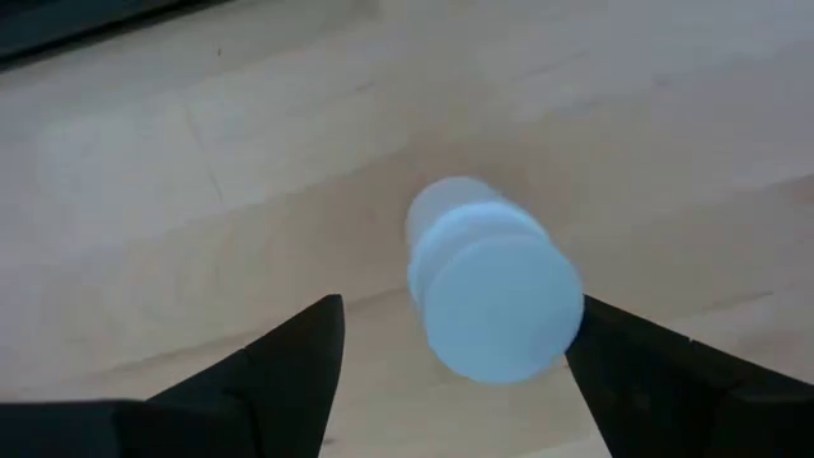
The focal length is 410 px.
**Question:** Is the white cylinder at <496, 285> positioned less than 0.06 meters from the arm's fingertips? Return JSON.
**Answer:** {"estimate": true}

